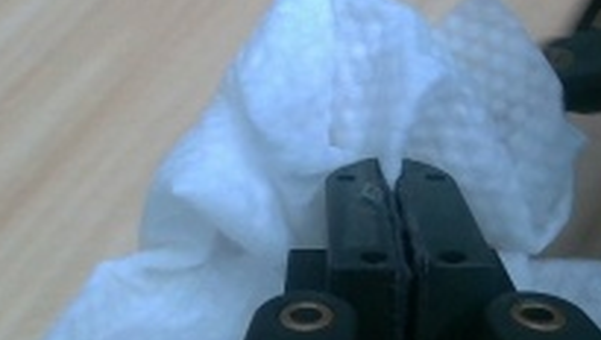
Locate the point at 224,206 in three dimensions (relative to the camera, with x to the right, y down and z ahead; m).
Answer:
(-0.012, 0.006, 0.099)

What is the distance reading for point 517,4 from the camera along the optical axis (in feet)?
0.681

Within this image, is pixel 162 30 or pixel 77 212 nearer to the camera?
pixel 77 212

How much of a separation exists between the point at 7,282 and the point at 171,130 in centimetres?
6.5

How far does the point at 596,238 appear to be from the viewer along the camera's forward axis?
16.6 centimetres

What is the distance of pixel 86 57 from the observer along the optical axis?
223mm

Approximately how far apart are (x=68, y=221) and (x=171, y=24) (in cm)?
7.7

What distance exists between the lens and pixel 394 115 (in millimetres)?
97

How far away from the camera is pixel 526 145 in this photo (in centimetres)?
10.6

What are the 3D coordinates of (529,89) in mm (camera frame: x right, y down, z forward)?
(39, -14, 107)

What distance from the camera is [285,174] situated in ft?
0.328

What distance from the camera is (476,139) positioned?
0.097 m

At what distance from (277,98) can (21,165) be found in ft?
0.444

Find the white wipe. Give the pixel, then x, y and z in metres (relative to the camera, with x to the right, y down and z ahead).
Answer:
[335, 63], at (0.006, -0.017, 0.100)

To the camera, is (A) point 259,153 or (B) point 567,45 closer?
(A) point 259,153

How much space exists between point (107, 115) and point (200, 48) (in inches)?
1.50

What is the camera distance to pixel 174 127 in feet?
0.667
